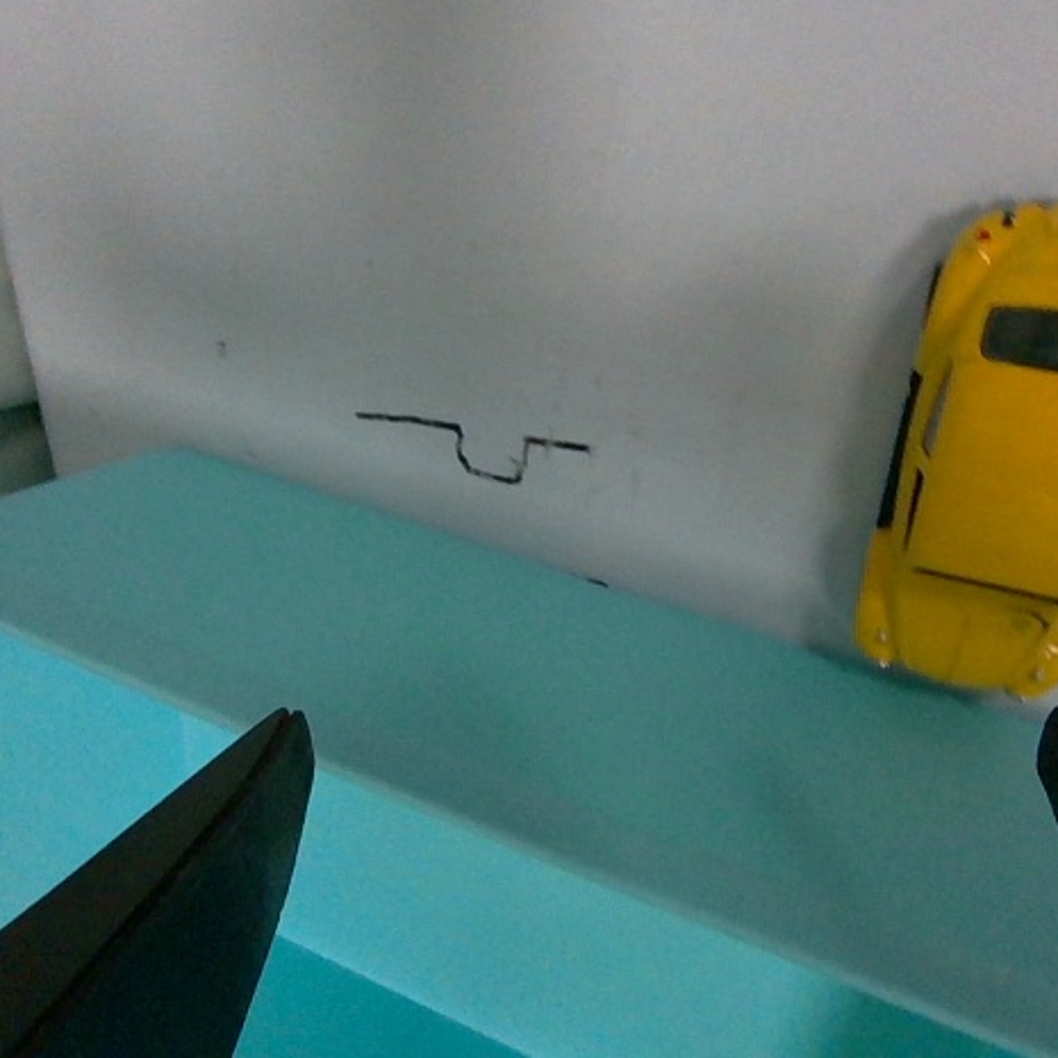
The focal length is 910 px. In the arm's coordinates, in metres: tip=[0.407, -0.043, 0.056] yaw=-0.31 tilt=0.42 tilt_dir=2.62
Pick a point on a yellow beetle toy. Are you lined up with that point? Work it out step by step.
Yellow beetle toy: pixel (1027, 440)
Spot straight below the gripper: (843, 403)
Offset right in the image ≈ 0.037 m
Offset up in the image ≈ 0.008 m (measured in the arm's xy plane; from this camera angle, the point appears below the landing spot)
Image right, in the arm's axes = (cos(yaw), sin(yaw)) = (cos(-0.31), sin(-0.31)) = (0.952, -0.305)
Image up, in the arm's axes = (-sin(yaw), cos(yaw)) = (0.305, 0.952)
Move = offset right × image right + offset up × image up = 0.037 × (0.952, -0.305) + 0.008 × (0.305, 0.952) = (0.038, -0.004) m
Target = tip + move = (0.407, -0.043) + (0.038, -0.004) = (0.445, -0.047) m
Distance to move = √(0.038² + (-0.004)²) = 0.038 m
Lined up (within 0.02 m)? 0.038 ≥ 0.02, so no
